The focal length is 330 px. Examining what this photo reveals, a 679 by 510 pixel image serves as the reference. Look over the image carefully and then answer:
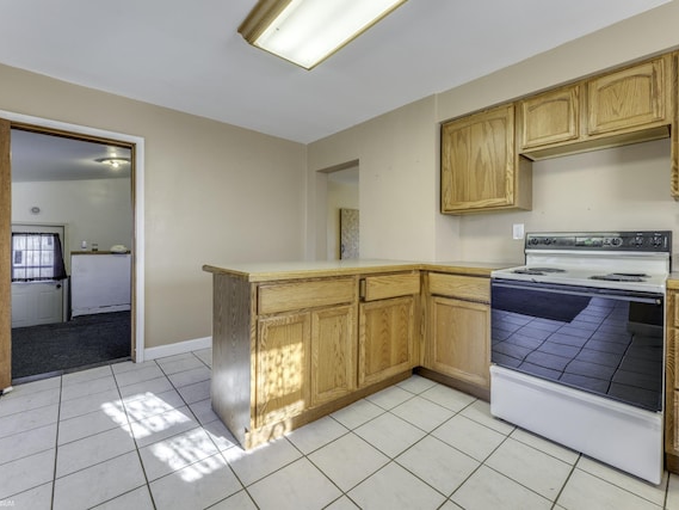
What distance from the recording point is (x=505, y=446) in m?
1.74

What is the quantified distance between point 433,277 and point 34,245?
650 centimetres

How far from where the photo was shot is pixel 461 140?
8.77 feet

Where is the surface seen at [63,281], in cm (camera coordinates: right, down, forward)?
(-447, 43, 557)

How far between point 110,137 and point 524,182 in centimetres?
345

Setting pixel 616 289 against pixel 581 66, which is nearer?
pixel 616 289

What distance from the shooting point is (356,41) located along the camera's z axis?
2.07 m

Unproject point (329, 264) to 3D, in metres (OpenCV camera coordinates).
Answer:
(-0.06, 0.07, 2.36)

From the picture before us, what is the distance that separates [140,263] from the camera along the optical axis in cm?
306

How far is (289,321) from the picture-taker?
185 cm

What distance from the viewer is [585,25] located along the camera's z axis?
1.86 meters

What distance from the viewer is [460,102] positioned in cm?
261

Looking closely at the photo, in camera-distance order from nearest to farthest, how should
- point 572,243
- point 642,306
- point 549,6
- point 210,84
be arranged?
point 642,306
point 549,6
point 572,243
point 210,84

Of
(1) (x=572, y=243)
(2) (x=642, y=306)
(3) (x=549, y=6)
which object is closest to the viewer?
(2) (x=642, y=306)

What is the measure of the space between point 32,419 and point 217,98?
104 inches

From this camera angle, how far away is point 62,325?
444cm

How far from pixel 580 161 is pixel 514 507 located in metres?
2.19

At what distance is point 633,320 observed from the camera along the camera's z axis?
4.80 ft

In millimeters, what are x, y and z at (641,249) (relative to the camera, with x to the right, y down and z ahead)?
(1830, -35, 1889)

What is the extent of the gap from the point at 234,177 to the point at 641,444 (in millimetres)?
3743

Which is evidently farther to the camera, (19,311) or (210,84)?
(19,311)

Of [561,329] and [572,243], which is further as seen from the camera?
[572,243]

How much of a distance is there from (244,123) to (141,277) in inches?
72.5
